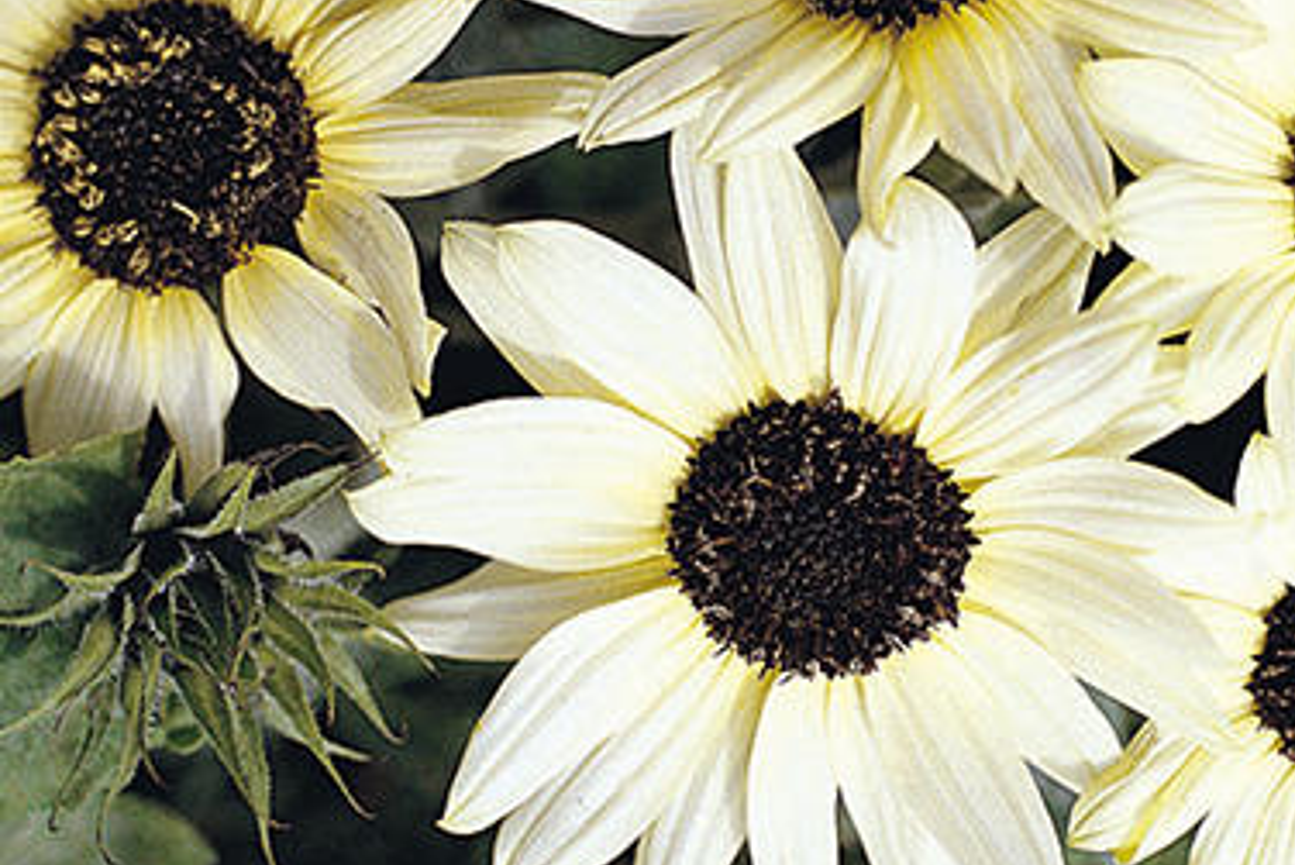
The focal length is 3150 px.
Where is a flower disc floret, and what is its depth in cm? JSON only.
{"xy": [817, 539], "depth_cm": 38.2}
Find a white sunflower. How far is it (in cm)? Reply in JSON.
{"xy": [793, 549], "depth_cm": 38.1}
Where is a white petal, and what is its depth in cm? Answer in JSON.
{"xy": [532, 484], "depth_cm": 37.1}
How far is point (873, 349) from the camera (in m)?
0.377
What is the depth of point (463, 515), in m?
0.366
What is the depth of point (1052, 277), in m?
0.378
